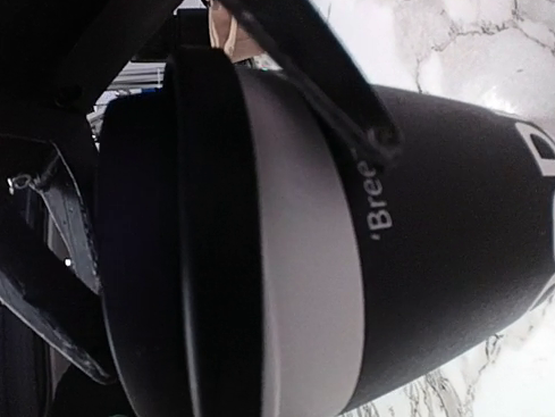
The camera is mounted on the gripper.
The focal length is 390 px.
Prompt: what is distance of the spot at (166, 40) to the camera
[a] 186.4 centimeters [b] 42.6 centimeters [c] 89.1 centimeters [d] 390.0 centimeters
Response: [b] 42.6 centimeters

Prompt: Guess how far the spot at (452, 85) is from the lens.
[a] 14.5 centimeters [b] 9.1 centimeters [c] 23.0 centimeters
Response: [a] 14.5 centimeters

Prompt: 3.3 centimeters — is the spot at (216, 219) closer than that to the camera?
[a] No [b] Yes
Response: [a] No

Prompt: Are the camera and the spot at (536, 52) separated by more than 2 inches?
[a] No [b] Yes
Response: [b] Yes

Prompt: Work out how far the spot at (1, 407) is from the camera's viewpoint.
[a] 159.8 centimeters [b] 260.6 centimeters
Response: [b] 260.6 centimeters

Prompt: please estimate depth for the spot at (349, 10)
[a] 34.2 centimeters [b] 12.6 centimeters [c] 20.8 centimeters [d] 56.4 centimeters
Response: [c] 20.8 centimeters

